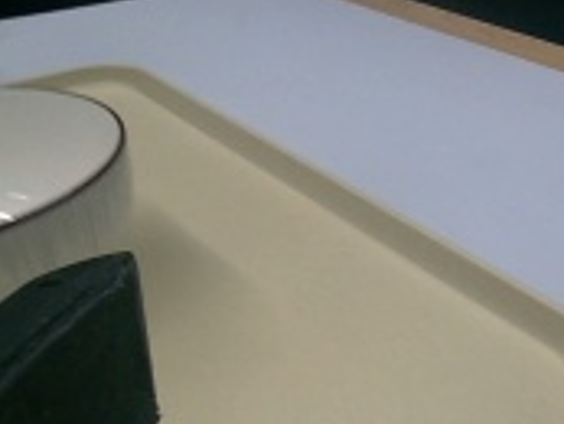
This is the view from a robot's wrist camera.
- depth from camera for the spot at pixel (311, 269)
- 28.0 centimeters
- From the camera's point of view, which is nearer: the spot at pixel (27, 252) or the spot at pixel (461, 298)?
- The spot at pixel (27, 252)
- need distance the spot at pixel (425, 99) to the spot at pixel (184, 396)
- 26.4 centimeters
